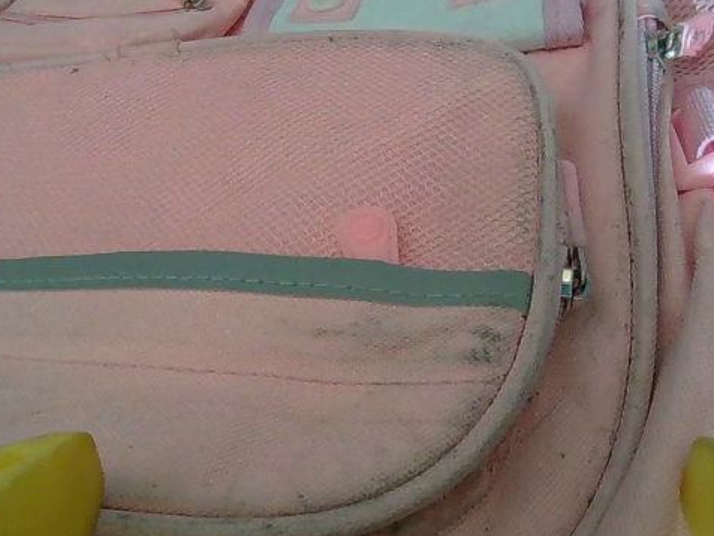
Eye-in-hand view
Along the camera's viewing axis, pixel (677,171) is 148 mm out.
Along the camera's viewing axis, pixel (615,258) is 132 mm out.
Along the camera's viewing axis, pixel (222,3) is 234 mm out.
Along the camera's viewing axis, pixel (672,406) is 113 mm out.
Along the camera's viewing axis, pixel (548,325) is 113 mm out.
